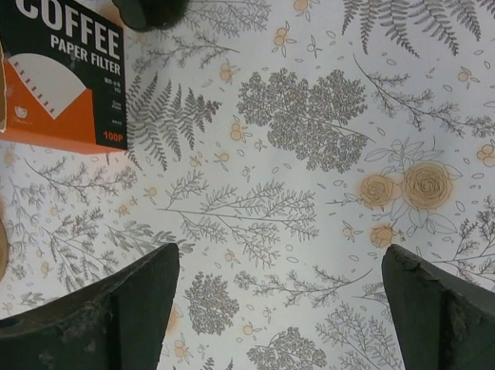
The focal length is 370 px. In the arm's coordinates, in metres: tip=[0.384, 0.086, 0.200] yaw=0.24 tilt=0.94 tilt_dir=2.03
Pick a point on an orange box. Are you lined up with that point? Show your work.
Orange box: at (52, 55)
Going straight down, the gripper lands at: (340, 232)
Error right in the image ≈ -0.230 m
Error up in the image ≈ 0.153 m
Image right, in the arm's axes = (cos(yaw), sin(yaw)) = (cos(0.24), sin(0.24)) = (0.971, 0.238)
Image up, in the arm's axes = (-sin(yaw), cos(yaw)) = (-0.238, 0.971)
Move = error right × image right + error up × image up = -0.230 × (0.971, 0.238) + 0.153 × (-0.238, 0.971) = (-0.260, 0.094) m
New position = tip + move = (0.384, 0.086) + (-0.260, 0.094) = (0.124, 0.180) m
Distance to move = √((-0.260)² + 0.094²) = 0.276 m
Lined up (within 0.02 m)? 0.276 ≥ 0.02, so no
